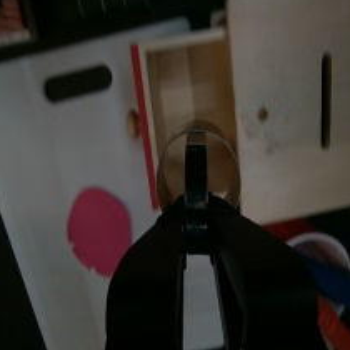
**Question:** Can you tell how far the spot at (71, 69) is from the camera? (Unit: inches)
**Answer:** ~11.8 in.

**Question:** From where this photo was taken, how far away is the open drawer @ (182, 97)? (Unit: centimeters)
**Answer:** ~29.7 cm.

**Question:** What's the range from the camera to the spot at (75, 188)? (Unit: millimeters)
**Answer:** ~338 mm.

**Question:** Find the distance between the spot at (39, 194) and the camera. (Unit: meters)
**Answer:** ~0.339 m.

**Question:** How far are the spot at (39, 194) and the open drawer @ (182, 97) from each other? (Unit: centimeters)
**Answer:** ~20.7 cm.

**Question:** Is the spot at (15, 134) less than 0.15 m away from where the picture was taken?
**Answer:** No.

